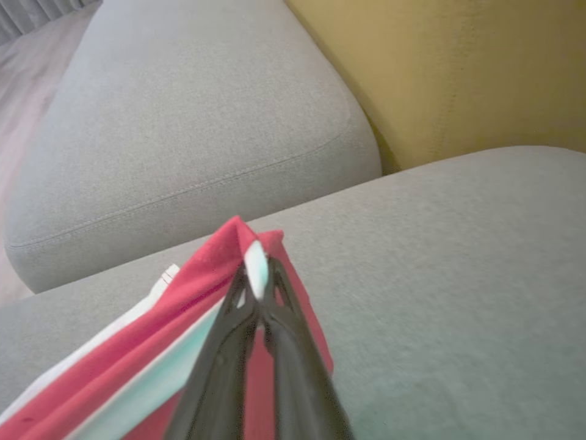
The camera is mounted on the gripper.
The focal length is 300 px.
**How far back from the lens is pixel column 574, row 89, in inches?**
Roughly 13.8 in.

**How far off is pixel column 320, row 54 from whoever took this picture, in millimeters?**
Roughly 492 mm.

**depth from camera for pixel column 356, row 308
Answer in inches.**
Roughly 8.0 in.

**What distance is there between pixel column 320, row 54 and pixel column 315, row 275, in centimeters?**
Roughly 40.0 cm.

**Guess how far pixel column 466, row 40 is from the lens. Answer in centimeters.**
Roughly 30.5 cm.

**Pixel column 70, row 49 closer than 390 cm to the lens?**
Yes.

